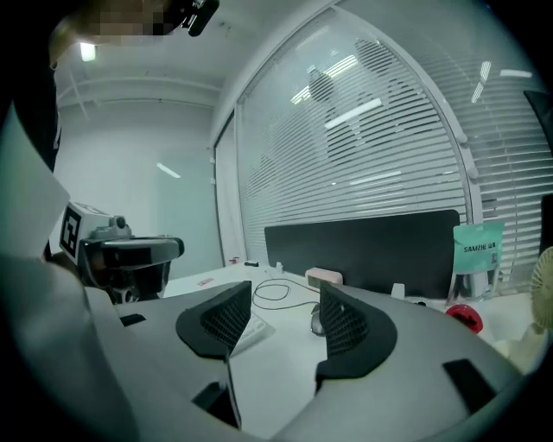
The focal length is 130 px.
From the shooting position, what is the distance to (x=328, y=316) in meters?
0.082

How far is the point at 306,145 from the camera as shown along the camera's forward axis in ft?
1.881

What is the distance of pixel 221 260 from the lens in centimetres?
187.8

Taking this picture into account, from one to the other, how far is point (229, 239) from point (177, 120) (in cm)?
223.9

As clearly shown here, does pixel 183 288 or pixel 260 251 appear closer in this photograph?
pixel 183 288

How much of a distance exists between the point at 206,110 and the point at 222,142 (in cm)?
105.9

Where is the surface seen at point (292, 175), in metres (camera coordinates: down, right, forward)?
(-0.230, 0.059, 0.653)

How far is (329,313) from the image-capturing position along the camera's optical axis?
82 mm

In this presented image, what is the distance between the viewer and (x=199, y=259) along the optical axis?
1.709 meters

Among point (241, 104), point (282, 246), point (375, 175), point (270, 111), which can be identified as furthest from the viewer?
point (241, 104)

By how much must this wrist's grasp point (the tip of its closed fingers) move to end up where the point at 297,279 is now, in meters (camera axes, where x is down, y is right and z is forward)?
(0.216, 0.082, 0.456)

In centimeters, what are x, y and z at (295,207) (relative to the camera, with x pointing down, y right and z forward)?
(-6.4, 7.1, 65.4)

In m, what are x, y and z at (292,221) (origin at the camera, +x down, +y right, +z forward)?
(0.006, 0.059, 0.674)

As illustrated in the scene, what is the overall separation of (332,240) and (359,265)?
4.87 inches

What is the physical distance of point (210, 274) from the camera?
29.37 inches

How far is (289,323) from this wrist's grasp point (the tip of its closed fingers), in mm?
304

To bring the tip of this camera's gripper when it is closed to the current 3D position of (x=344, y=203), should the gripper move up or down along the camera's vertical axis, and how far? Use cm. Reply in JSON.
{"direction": "up", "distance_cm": 11.7}

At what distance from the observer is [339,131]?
0.444 meters

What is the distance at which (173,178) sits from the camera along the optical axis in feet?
5.085

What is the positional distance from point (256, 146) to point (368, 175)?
810mm

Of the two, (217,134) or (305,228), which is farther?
(217,134)

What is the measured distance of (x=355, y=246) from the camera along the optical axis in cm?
37.4

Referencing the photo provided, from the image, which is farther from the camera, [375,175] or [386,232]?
[375,175]

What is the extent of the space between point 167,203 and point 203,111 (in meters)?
1.803

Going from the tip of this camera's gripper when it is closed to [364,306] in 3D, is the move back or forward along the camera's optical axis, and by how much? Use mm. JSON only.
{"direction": "back", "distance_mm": 49}

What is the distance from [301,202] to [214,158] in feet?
6.355

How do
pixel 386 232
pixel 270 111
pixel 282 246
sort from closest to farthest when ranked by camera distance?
1. pixel 386 232
2. pixel 282 246
3. pixel 270 111
